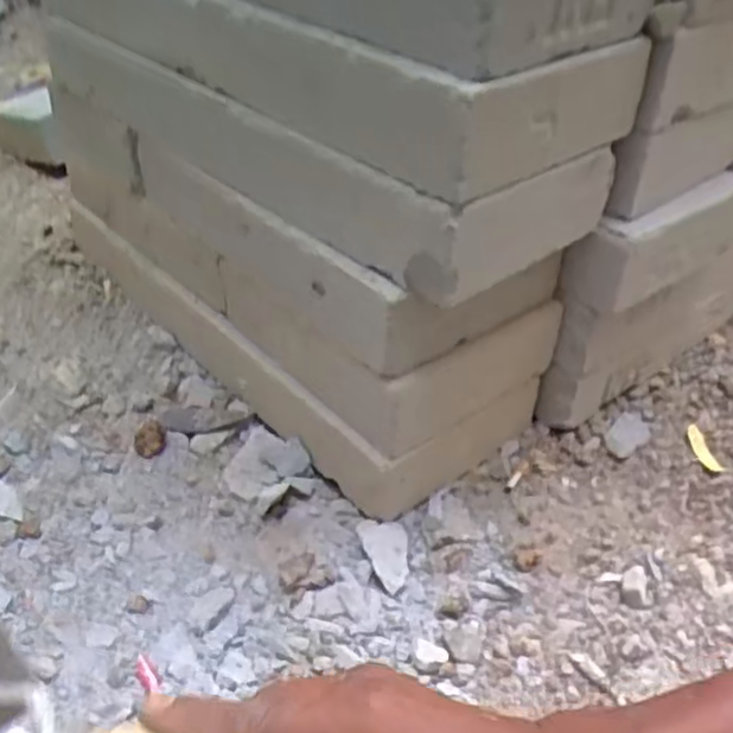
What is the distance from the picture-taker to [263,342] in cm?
69.5

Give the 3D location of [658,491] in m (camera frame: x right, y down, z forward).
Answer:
(0.275, 0.117, 0.722)

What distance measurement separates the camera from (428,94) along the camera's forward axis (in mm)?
445

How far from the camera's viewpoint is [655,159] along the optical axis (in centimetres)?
59.0

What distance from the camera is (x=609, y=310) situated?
65.0 cm

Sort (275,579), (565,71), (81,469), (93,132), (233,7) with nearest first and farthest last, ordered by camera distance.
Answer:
(565,71)
(233,7)
(275,579)
(81,469)
(93,132)

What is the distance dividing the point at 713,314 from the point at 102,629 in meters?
0.693

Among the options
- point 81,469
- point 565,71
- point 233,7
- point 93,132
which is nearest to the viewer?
point 565,71

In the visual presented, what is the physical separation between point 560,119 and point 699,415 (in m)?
0.413

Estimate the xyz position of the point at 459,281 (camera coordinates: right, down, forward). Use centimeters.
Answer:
(6.3, -5.7, 52.0)

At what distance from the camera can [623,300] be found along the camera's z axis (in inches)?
25.14

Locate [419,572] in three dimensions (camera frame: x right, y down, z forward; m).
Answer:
(0.043, 0.167, 0.625)

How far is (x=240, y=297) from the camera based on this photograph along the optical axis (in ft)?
2.284

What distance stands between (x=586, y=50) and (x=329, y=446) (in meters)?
0.364

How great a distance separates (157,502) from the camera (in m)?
0.668

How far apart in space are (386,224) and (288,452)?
0.826 ft

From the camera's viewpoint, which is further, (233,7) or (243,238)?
(243,238)

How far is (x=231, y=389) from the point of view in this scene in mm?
766

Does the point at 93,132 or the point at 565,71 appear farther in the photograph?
the point at 93,132

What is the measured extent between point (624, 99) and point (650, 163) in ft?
0.236

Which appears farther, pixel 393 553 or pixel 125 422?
pixel 125 422

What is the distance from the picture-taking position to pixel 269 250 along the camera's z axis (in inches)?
24.91

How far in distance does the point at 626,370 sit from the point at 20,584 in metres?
0.575
